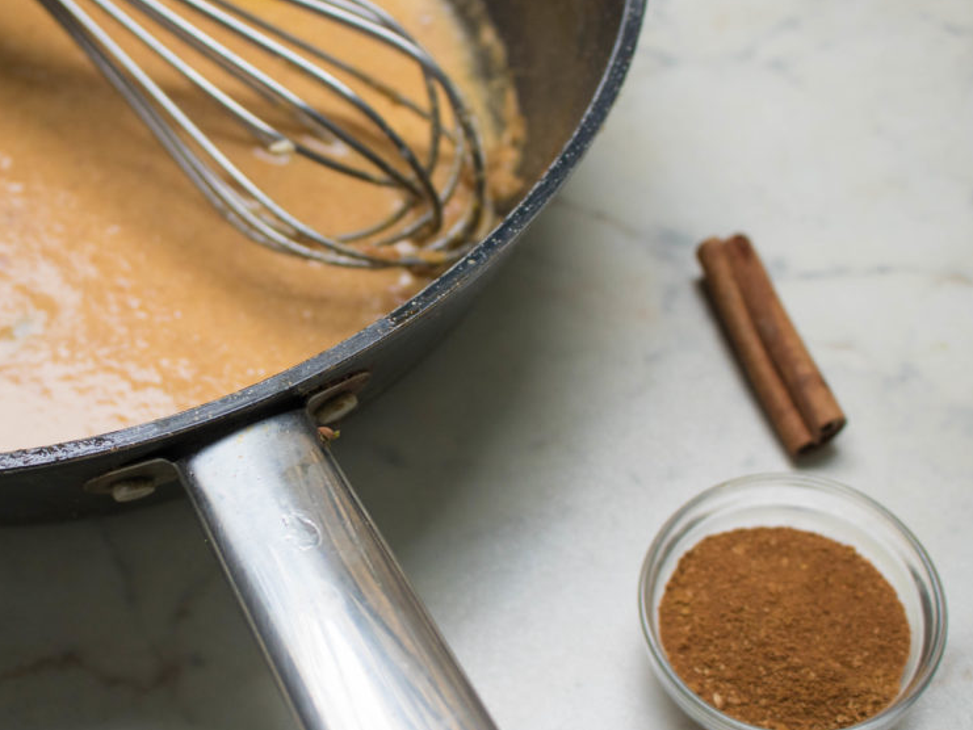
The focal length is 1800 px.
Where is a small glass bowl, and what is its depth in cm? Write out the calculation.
Pixel: (838, 527)
Edges: (666, 521), (938, 662)
Apparent size = sqrt((938 - 666)^2 + (662 - 521)^2) = 306 px
Physical size: about 8.0 cm
Depth = focal length * physical size / apparent size = 1800 * 8.0 / 306 = 47.1 cm
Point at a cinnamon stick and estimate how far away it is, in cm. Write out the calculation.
Pixel: (770, 347)
Edges: (713, 236), (818, 444)
Apparent size = sqrt((818 - 713)^2 + (444 - 236)^2) = 233 px
Physical size: about 6.4 cm
Depth = focal length * physical size / apparent size = 1800 * 6.4 / 233 = 49.4 cm
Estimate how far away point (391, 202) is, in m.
0.520
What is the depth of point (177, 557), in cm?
48.8
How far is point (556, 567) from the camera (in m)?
0.483
